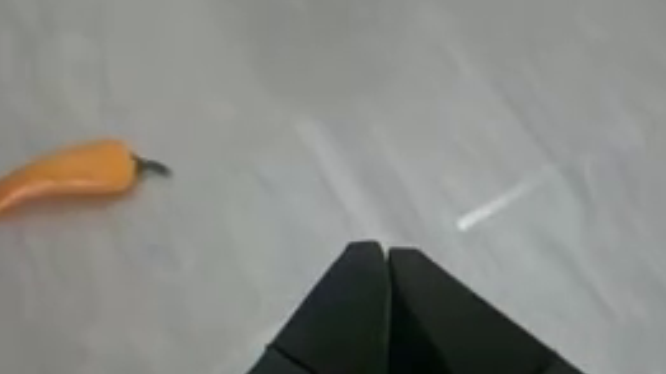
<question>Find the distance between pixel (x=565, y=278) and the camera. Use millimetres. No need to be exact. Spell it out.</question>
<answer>two hundred seventy-eight millimetres</answer>
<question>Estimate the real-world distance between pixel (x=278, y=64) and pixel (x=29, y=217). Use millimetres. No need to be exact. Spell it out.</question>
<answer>one hundred one millimetres</answer>
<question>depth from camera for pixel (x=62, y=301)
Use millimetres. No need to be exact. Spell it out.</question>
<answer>two hundred sixty-two millimetres</answer>
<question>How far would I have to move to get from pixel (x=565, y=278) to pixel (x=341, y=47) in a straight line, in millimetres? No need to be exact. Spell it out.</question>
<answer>one hundred thirteen millimetres</answer>
